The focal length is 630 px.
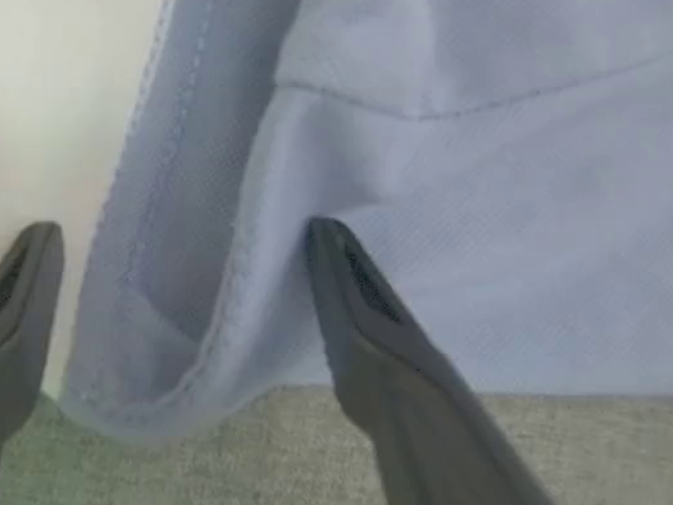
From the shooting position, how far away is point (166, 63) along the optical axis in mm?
112

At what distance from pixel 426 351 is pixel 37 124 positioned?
0.245ft

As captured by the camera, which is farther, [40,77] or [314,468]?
[314,468]

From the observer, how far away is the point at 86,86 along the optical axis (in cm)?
10.6

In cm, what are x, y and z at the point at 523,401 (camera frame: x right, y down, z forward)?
(3.6, 2.9, 14.1)

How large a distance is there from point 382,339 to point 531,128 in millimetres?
69

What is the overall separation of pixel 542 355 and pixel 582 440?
0.065ft

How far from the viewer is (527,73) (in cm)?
13.7

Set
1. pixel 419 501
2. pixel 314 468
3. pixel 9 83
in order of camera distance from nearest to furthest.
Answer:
pixel 419 501 → pixel 9 83 → pixel 314 468

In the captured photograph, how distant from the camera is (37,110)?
10.3 centimetres

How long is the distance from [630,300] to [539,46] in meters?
0.055

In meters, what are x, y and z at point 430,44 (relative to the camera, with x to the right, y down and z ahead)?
(0.018, -0.040, 0.125)

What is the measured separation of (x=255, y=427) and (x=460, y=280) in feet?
0.157

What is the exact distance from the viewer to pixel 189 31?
11.4 centimetres

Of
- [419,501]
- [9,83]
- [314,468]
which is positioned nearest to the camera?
[419,501]

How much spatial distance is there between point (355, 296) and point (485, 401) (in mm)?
56

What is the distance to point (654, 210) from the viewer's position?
0.489 ft

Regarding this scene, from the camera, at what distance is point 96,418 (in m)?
0.107

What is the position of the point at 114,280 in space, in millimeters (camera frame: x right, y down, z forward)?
(-39, 5, 108)

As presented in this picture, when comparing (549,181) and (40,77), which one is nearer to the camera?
(40,77)

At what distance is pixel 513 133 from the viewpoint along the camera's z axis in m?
0.135

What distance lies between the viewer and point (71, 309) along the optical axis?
0.345ft
